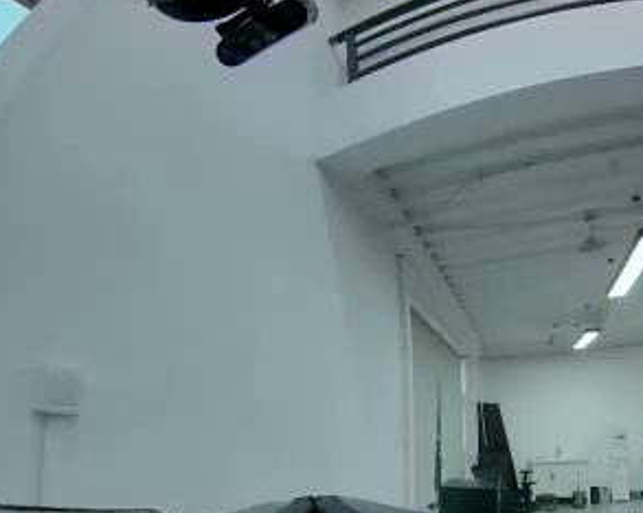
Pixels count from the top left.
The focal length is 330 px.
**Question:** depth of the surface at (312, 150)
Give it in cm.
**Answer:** 157.4 cm

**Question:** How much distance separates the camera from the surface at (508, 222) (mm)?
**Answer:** 2241 mm

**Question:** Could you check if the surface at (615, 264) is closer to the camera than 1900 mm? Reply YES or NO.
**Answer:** NO

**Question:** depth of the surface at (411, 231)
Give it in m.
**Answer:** 2.381 m

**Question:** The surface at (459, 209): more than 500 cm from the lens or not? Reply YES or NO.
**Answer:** NO

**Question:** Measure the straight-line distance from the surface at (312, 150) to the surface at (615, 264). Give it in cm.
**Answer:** 291.5 cm

